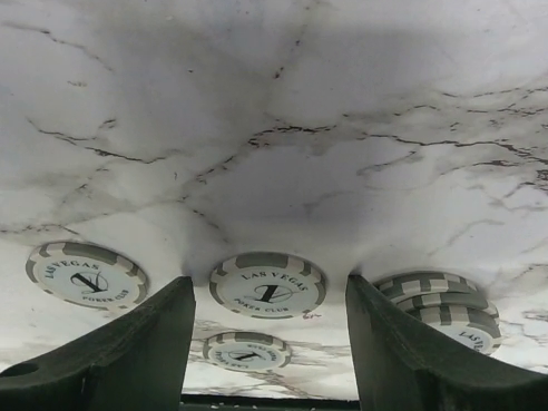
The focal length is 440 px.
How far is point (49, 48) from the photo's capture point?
3.43 inches

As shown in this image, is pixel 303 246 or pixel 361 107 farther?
pixel 303 246

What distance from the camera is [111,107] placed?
97 mm

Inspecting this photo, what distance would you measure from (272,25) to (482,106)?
0.153 feet

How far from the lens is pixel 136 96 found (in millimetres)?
94

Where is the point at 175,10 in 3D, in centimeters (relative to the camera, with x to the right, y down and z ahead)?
(-1.7, -3.5, 8.0)

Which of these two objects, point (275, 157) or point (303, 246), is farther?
point (303, 246)

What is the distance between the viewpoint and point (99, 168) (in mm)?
112

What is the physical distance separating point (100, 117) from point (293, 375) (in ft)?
0.553

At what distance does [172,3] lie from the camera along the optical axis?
79mm

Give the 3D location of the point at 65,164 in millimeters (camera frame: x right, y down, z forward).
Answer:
(-52, -10, 112)

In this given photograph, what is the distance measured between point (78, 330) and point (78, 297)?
3.9 cm

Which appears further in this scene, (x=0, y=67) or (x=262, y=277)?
(x=262, y=277)

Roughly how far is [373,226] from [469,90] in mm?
47

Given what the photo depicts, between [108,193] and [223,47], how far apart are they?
5.6 centimetres

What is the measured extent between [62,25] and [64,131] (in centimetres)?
2.8

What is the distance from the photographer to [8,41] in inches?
3.41

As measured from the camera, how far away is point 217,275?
0.471 feet

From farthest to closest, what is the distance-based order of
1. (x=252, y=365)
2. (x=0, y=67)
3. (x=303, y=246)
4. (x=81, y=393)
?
(x=252, y=365), (x=303, y=246), (x=0, y=67), (x=81, y=393)

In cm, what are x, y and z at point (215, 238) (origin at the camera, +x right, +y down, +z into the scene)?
(-1.7, 1.0, 13.2)

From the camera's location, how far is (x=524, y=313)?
15.7 centimetres

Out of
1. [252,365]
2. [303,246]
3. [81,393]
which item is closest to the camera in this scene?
[81,393]

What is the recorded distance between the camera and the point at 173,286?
13.2 centimetres
